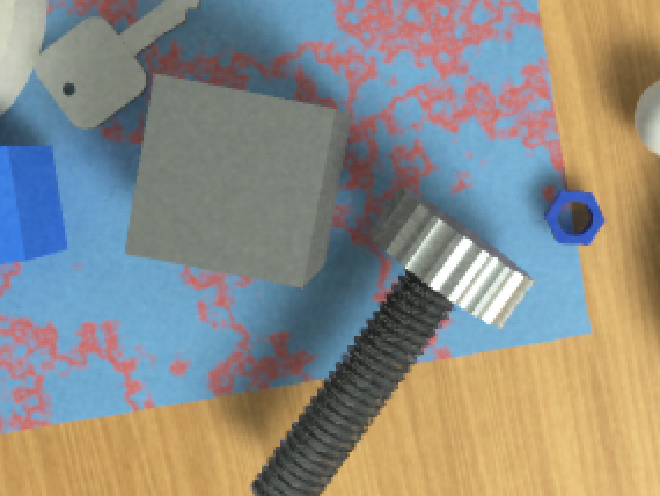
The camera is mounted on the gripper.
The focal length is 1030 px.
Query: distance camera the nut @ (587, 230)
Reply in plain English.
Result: 31.1 cm, roughly.
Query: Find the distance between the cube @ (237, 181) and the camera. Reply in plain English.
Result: I'd say 27.9 cm.
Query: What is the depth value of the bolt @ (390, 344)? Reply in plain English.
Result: The camera is 29.8 cm from the bolt @ (390, 344).
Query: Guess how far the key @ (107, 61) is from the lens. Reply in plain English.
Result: The key @ (107, 61) sits about 32.6 cm away.
